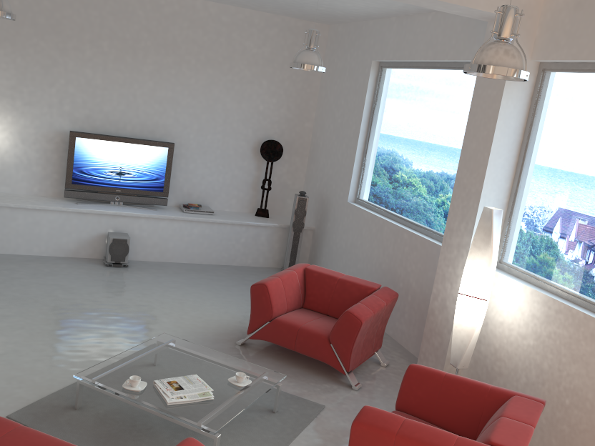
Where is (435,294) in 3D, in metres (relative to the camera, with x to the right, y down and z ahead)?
(1.30, 0.67, 6.02)

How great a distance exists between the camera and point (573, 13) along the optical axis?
4985mm

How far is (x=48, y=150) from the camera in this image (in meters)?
8.17

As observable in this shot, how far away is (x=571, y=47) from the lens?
4.99 m

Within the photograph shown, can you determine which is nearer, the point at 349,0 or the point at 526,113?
the point at 526,113

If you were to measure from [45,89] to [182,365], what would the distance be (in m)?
4.83

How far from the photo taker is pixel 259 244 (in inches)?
351

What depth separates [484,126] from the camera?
5.55 meters

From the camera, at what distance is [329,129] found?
892 cm

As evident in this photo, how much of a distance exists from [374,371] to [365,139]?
323 cm

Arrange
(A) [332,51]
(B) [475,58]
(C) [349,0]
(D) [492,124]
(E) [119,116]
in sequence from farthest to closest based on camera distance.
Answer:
(A) [332,51] → (E) [119,116] → (C) [349,0] → (D) [492,124] → (B) [475,58]

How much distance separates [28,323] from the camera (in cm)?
580

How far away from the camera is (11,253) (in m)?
7.73

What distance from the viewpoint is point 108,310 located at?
6443mm

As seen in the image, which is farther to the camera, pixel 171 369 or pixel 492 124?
pixel 492 124

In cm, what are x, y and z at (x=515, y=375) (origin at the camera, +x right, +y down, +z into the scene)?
(178, 125, 529)

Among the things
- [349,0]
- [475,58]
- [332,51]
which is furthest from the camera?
[332,51]

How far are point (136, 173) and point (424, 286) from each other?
4.13 meters

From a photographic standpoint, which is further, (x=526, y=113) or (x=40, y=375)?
(x=526, y=113)

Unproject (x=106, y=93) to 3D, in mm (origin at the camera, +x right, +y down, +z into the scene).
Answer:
(-2516, -1714, 8262)

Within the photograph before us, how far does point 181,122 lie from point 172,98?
0.35 m

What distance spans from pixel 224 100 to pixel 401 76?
2.63m

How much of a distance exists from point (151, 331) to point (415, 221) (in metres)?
3.04
